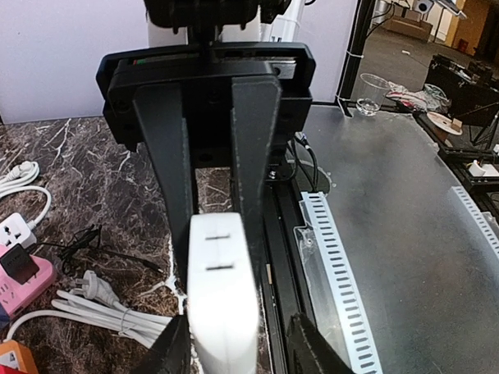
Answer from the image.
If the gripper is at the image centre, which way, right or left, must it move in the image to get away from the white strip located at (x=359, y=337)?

left

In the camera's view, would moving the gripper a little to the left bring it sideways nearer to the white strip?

no

